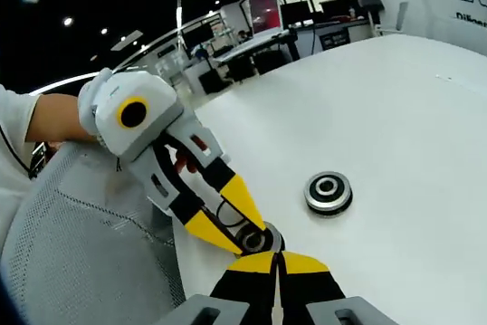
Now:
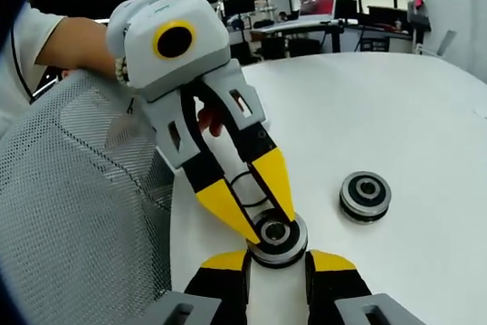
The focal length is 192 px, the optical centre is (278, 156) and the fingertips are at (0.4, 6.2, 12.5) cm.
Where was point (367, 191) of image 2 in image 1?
[327, 189]
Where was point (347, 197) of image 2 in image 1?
[309, 199]
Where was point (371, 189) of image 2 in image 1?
[330, 186]
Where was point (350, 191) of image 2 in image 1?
[312, 193]
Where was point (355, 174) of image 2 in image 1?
[314, 177]
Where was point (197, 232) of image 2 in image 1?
[199, 254]
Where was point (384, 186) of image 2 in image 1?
[342, 180]
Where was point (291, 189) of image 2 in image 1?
[256, 206]
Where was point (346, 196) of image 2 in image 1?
[308, 198]
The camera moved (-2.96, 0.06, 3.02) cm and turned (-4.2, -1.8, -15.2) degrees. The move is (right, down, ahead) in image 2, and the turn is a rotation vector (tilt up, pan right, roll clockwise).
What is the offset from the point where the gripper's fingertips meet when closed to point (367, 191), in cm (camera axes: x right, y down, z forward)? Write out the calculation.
Same point in image 1: (327, 189)
Lens distortion: too large to triangulate
Depth by eye ≈ 13.5 cm
Right of the camera ≈ 6.9 cm
Down from the camera ≈ 2.7 cm
From the fingertips = (right, down, depth) - fingertips = (6.9, 2.7, 13.5) - (0.4, 6.2, 12.5) = (6.5, -3.5, 1.0) cm
Between the fingers? no
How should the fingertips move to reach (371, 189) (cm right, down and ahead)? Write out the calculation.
Same point in image 1: (330, 186)
Lens distortion: too large to triangulate
Depth by eye ≈ 13.5 cm
Right of the camera ≈ 7.2 cm
Down from the camera ≈ 2.6 cm
From the fingertips = (right, down, depth) - fingertips = (7.2, 2.6, 13.5) - (0.4, 6.2, 12.5) = (6.8, -3.6, 1.0) cm
Between the fingers? no
